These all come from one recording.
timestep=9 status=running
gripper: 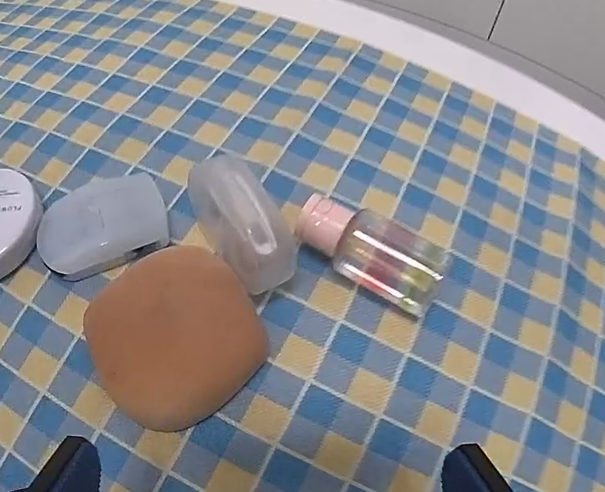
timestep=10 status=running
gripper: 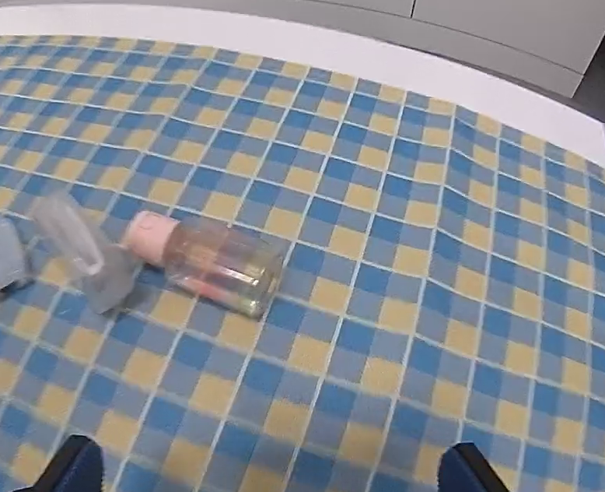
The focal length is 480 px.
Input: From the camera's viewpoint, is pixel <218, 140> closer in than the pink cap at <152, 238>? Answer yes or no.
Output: No.
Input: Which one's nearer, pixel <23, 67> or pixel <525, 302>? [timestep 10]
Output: Pixel <525, 302>.
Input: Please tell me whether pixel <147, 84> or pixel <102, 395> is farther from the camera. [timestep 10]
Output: Pixel <147, 84>.
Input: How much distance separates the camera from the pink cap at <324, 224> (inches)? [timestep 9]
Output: 7.4 inches.
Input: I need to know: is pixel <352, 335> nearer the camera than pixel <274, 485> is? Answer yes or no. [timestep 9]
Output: No.
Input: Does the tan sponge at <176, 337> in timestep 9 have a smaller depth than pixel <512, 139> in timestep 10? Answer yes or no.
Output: Yes.
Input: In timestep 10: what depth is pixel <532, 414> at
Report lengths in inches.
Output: 6.8 inches.
